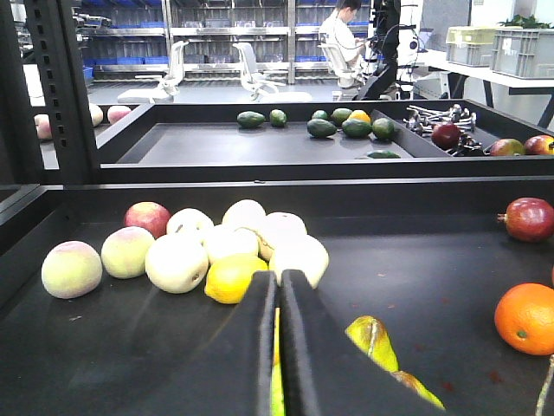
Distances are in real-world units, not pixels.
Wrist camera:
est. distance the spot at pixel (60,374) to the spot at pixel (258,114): 1154 mm
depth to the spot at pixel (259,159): 1184 mm
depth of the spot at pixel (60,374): 477 mm
